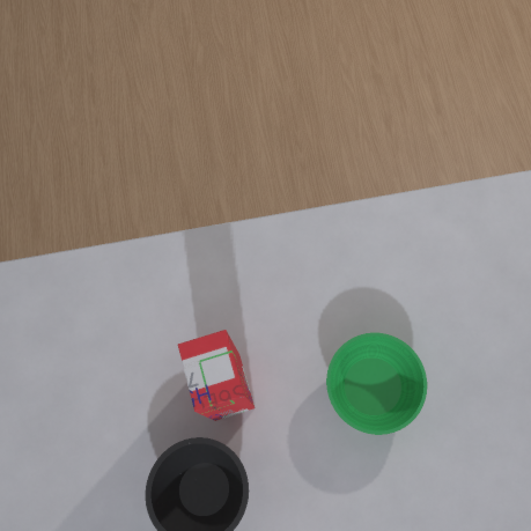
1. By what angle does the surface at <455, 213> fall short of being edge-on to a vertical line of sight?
90°
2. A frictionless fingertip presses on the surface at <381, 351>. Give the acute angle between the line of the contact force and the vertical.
59°
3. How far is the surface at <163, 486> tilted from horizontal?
68°
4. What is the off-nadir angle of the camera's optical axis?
17°
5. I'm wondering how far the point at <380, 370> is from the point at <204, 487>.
19 cm
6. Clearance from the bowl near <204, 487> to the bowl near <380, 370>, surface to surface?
9 cm
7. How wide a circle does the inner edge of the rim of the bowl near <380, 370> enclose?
8 cm
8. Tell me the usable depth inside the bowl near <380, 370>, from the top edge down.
3 cm
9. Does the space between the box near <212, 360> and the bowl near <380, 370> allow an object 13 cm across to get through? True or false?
False
